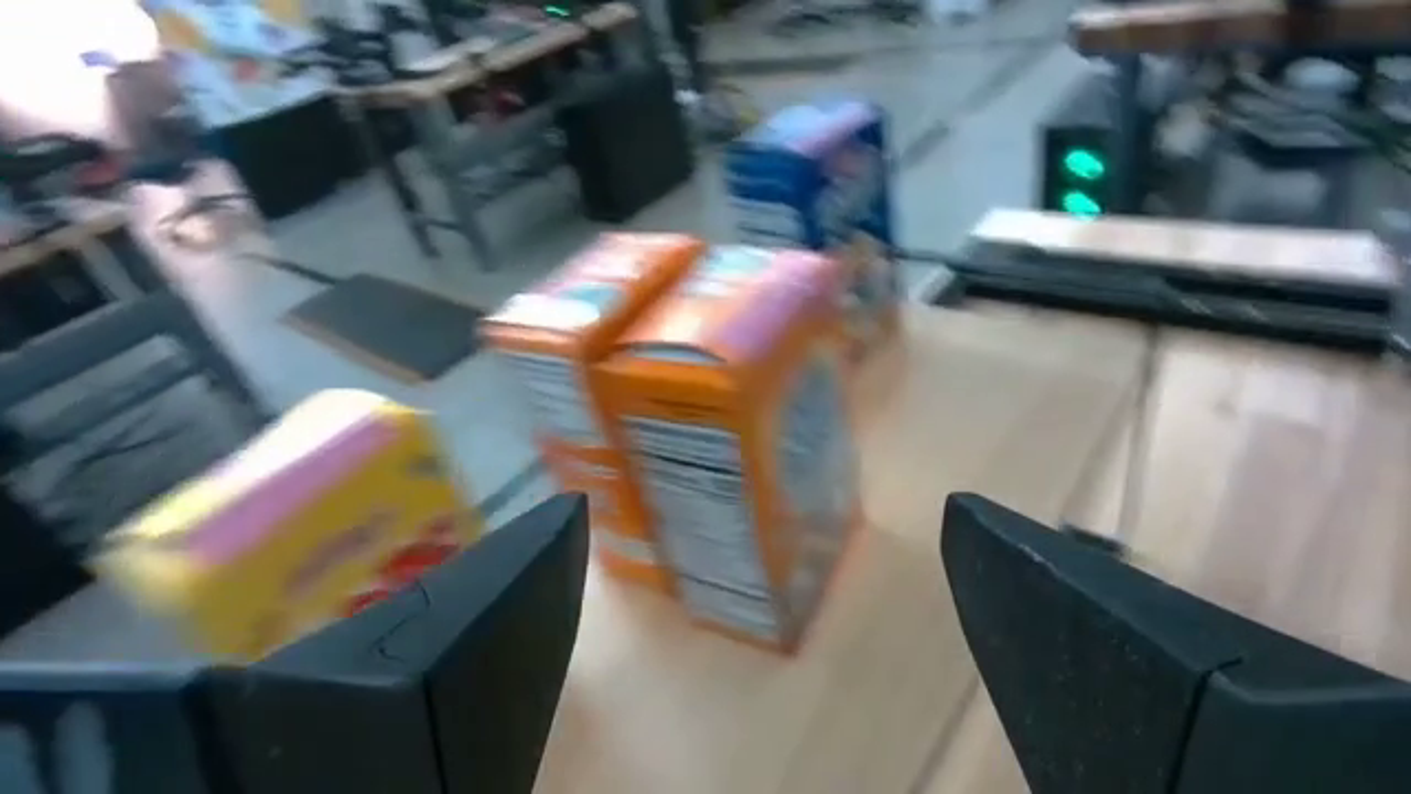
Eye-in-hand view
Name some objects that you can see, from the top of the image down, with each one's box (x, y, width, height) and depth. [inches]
wooden desk: [344, 2, 293, 106]; 121.6 in
black computer tower: [560, 64, 134, 159]; 130.6 in
black computer tower: [1034, 73, 128, 141]; 75.2 in
blue box: [725, 99, 177, 256]; 12.0 in
wooden desk: [970, 210, 430, 79]; 26.6 in
orange box: [481, 234, 225, 357]; 8.5 in
orange box: [600, 247, 262, 406]; 7.2 in
black computer tower: [0, 249, 108, 102]; 94.5 in
wooden desk: [538, 307, 602, 487]; 12.7 in
wooden desk: [922, 331, 489, 463]; 16.8 in
yellow box: [93, 390, 390, 269]; 7.3 in

